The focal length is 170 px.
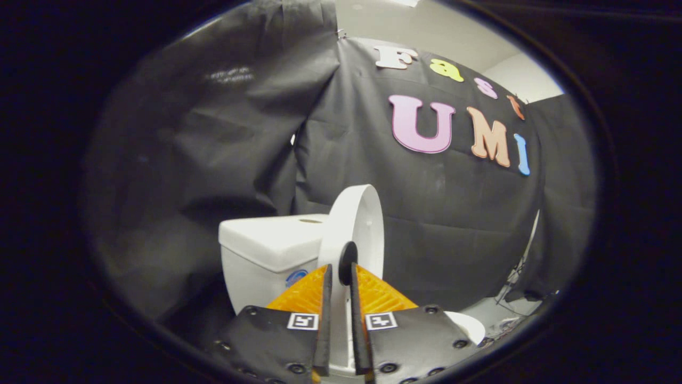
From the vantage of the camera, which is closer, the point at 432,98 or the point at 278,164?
the point at 278,164

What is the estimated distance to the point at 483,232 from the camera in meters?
0.577

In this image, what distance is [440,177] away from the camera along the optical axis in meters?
0.598

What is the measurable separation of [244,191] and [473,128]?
0.929m

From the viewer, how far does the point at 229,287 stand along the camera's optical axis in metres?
0.186

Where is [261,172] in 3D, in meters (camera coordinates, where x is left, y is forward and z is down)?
(0.210, 0.397, -0.077)

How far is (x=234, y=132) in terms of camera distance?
1.020ft

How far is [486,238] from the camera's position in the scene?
0.575 metres

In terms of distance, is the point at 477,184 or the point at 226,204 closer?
the point at 226,204

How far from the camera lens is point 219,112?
0.860ft

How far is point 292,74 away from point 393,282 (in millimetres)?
926

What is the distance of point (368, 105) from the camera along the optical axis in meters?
0.640

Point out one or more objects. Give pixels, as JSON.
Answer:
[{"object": "lid", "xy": [354, 224]}]

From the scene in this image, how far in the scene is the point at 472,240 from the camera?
57.8 cm

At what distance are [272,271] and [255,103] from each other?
1.445 feet

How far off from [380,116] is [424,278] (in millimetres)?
776

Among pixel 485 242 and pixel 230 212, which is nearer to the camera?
pixel 230 212

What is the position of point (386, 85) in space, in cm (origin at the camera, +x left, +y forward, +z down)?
(-19.0, 64.1, -61.2)
